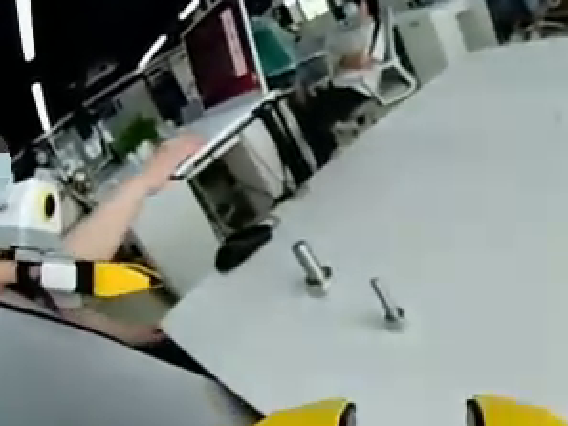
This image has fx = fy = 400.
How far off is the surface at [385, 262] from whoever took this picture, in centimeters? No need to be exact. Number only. 46
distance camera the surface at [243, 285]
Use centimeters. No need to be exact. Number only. 60
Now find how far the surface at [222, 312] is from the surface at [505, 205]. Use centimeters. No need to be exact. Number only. 40
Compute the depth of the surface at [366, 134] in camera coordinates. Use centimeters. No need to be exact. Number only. 90
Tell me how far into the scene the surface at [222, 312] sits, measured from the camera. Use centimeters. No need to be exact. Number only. 56
